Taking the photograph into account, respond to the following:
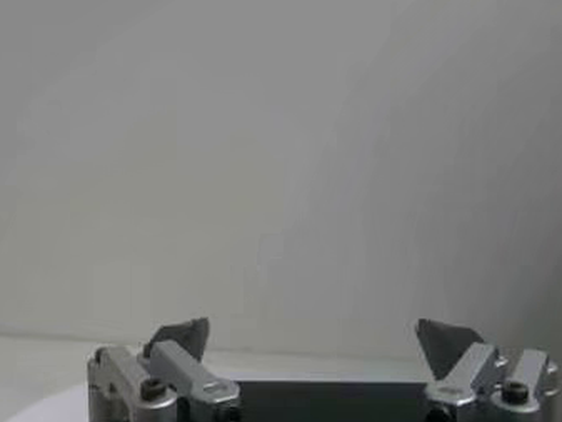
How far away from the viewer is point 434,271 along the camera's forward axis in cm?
71.4

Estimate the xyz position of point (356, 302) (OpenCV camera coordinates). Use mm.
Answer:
(97, 118, 708)

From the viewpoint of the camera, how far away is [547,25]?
0.711 metres

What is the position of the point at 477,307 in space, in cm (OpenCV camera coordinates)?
(26.1, 12.8, 72.0)

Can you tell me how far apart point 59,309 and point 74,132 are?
0.221 metres

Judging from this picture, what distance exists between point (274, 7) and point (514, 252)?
44.8cm

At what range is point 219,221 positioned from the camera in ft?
2.272

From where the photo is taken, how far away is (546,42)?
0.712 metres

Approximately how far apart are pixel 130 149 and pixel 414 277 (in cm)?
39.8

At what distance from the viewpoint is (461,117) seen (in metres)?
0.708

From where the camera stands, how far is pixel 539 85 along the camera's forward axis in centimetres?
71.4

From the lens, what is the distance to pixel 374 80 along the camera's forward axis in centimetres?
69.8

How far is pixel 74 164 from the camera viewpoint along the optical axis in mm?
680

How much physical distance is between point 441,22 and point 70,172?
50.9cm

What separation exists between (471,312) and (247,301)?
295 millimetres

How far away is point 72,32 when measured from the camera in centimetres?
67.4

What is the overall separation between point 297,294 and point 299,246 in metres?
0.062

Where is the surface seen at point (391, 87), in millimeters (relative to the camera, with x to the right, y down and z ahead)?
(142, -159, 700)
